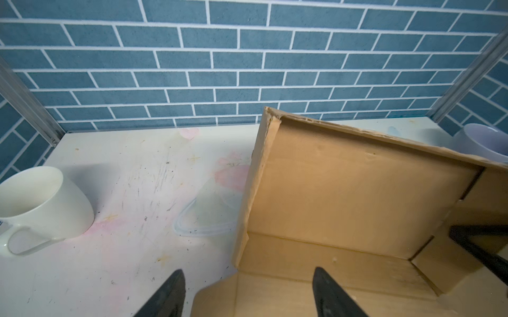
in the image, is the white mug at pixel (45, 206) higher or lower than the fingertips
Higher.
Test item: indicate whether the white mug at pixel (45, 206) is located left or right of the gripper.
Left.
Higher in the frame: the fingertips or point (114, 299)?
The fingertips.
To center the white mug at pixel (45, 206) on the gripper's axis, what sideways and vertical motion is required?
26.8 cm left and 5.5 cm down.
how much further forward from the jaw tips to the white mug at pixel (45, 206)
13.7 cm.
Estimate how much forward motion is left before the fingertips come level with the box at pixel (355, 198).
13.0 cm.
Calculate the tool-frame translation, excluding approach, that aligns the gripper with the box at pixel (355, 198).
14.4 cm right and 4.4 cm down.
